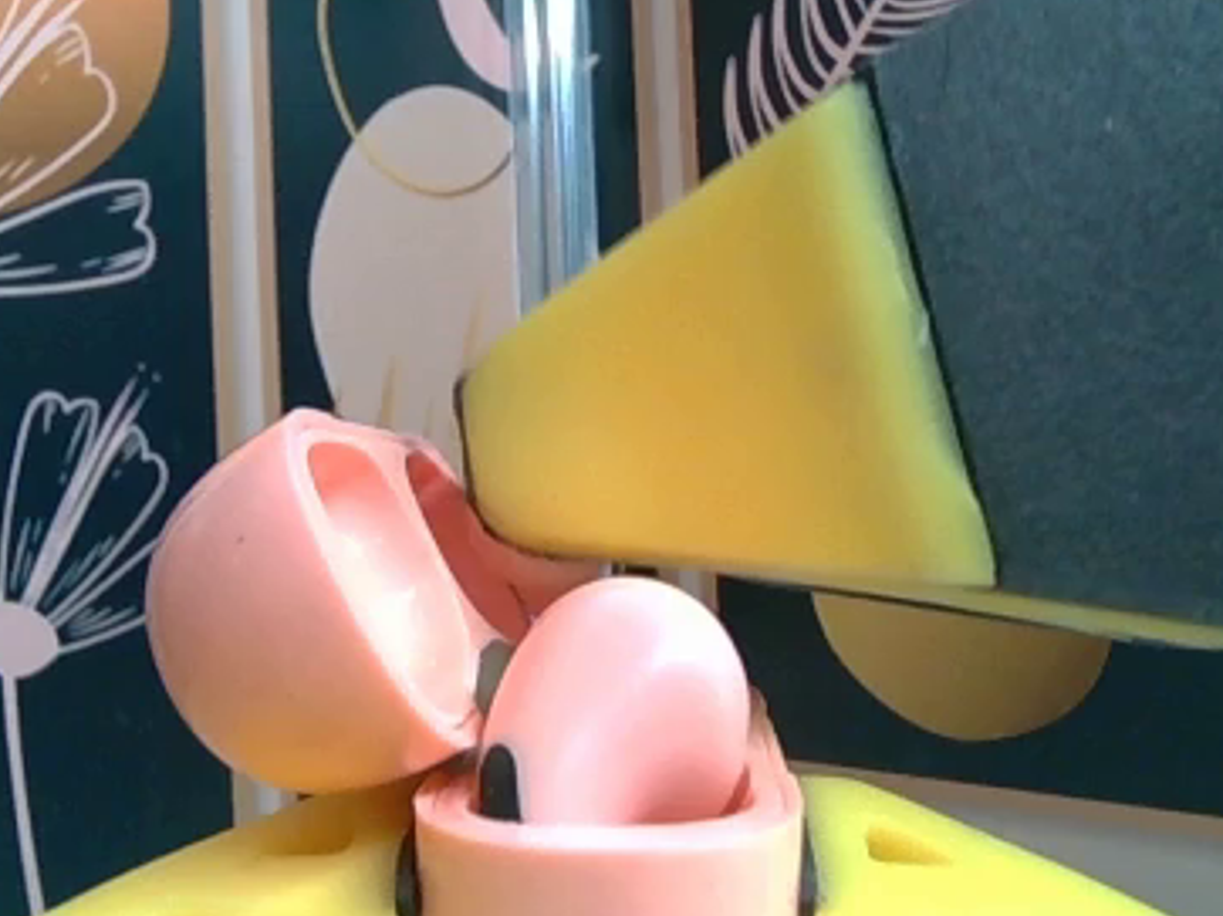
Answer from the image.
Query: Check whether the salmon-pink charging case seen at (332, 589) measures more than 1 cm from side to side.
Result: Yes.
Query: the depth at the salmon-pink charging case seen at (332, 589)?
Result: Approximately 7.2 cm.
